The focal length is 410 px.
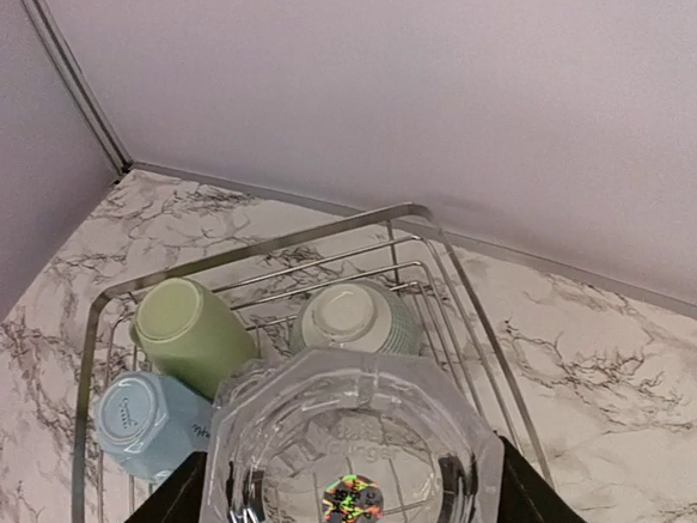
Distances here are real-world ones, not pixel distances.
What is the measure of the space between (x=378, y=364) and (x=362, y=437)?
16 millimetres

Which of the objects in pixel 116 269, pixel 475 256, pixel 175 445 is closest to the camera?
pixel 175 445

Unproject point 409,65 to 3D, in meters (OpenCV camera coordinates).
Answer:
(0.053, -0.168, 0.326)

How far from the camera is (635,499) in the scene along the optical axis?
0.803 ft

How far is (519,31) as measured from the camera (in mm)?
257

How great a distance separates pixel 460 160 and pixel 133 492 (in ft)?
1.476

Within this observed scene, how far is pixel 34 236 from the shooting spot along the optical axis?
1.845 ft

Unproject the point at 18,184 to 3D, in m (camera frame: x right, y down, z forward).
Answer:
(-0.537, -0.126, 0.515)

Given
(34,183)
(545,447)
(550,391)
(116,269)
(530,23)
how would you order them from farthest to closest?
(34,183) > (116,269) > (550,391) > (545,447) > (530,23)

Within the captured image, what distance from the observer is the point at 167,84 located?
19.10 inches

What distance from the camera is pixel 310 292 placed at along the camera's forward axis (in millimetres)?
427

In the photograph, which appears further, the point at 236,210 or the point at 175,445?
the point at 236,210

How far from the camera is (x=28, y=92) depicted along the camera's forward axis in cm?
48.5

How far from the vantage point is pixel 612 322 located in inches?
13.70

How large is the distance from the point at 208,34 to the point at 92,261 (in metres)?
0.357

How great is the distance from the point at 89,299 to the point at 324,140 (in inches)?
14.57

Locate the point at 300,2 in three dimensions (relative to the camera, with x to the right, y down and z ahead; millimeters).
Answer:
(-41, -232, 319)

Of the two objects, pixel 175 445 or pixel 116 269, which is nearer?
pixel 175 445

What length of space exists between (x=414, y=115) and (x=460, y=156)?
0.194 ft

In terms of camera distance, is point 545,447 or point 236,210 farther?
point 236,210

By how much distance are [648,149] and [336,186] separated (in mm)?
347

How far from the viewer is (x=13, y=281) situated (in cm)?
53.8

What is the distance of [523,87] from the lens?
0.959 feet
